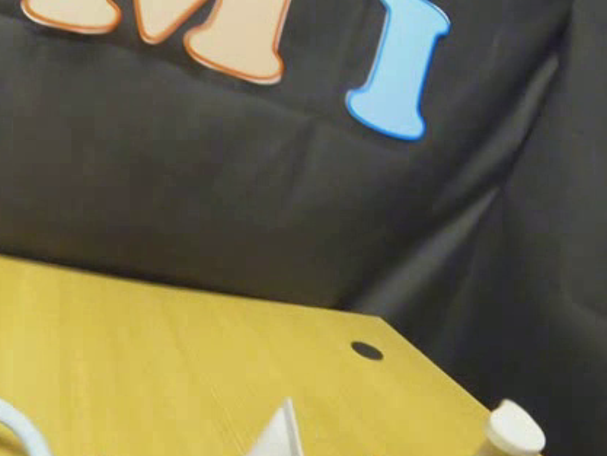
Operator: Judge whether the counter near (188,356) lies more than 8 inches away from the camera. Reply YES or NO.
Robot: YES
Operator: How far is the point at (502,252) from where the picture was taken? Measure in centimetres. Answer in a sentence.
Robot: From the viewpoint of this photo, the point at (502,252) is 81.1 centimetres away.
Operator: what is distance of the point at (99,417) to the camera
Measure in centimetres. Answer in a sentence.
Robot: Along the camera's viewing axis, the point at (99,417) is 31.7 centimetres out.
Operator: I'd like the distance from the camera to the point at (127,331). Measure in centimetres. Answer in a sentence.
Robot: The point at (127,331) is at a depth of 47.2 centimetres.
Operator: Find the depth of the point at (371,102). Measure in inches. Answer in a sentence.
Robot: The point at (371,102) sits 26.4 inches from the camera.
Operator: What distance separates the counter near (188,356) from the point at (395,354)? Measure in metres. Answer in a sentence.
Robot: distance from the counter near (188,356) to the point at (395,354) is roughly 0.365 metres
